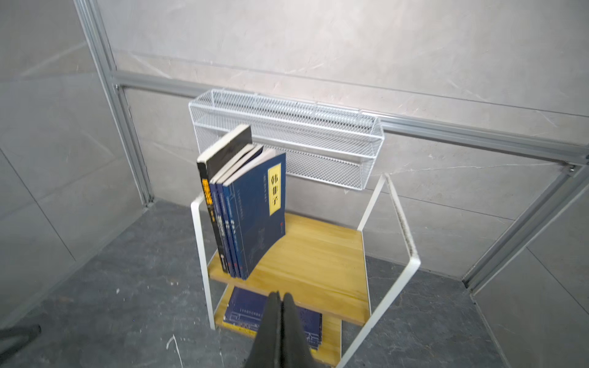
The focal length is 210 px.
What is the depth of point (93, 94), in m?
0.59
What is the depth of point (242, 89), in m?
0.55
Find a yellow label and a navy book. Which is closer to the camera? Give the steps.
Yellow label: at (275, 179), depth ≈ 35.6 cm
Navy book: at (254, 189), depth ≈ 31.7 cm
Compare the depths: 31.7 < 35.6
Answer: navy book
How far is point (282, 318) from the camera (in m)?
0.07
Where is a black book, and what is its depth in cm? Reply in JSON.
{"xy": [215, 156], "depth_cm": 28.4}
